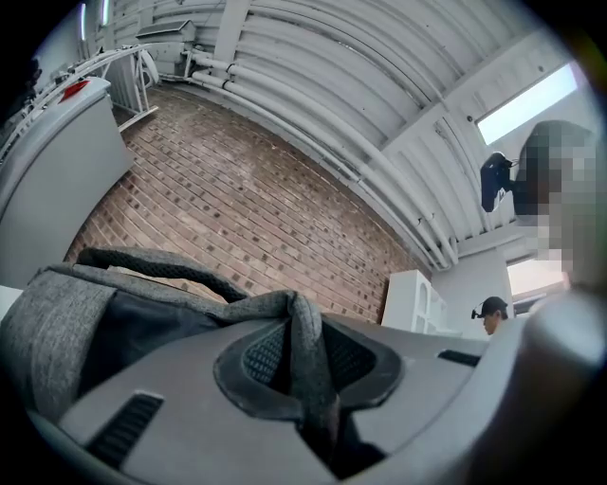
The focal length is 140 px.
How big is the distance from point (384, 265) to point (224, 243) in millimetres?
1348

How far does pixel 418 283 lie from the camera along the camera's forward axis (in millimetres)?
915

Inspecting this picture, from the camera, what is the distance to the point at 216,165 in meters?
0.827

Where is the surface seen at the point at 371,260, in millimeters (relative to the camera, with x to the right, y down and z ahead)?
(609, 161, 1194)

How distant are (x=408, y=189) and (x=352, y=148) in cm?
61.9

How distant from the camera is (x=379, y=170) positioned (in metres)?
1.107

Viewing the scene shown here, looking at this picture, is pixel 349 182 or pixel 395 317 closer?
pixel 395 317

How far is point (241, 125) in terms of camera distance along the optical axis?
40.41 inches

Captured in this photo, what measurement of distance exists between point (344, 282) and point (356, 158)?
101.9 cm

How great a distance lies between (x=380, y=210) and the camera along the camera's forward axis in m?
1.440

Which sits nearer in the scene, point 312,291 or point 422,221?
point 312,291

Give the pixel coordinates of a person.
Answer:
[492,311]

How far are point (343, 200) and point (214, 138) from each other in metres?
1.217

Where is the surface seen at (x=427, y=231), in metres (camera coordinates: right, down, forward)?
(1.419, -0.129, 1.330)

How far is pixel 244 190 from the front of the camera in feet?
2.842

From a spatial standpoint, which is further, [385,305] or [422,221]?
[422,221]

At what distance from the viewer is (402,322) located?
83.1cm

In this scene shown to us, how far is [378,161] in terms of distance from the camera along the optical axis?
0.996 metres
